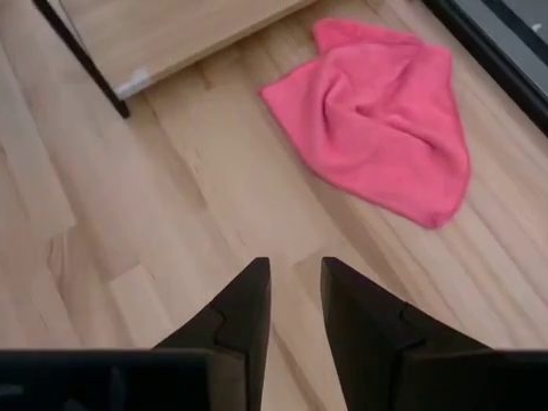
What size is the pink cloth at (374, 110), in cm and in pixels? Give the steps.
Actual span ~ 22.9 cm
Endpoints: (292, 72), (467, 153)
Apparent span = sqrt((467 - 292)**2 + (153 - 72)**2) = 193 px
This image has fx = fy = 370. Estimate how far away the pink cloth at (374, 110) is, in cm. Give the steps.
Depth = focal length * actual span / apparent span = 370 * 22.9 / 193 = 43.9 cm
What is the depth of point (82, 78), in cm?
48.5
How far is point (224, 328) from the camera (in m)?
0.064
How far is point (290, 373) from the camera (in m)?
0.369
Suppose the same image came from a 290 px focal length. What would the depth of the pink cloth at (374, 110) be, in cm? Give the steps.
Depth = focal length * actual span / apparent span = 290 * 22.9 / 193 = 34.4 cm
